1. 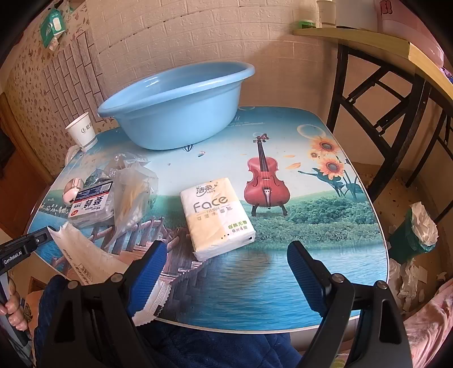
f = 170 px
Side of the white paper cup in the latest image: left.
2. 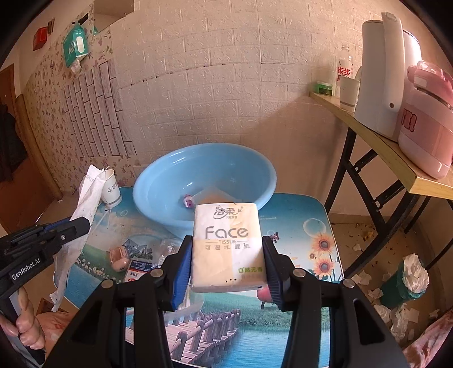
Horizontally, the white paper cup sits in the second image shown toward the right.
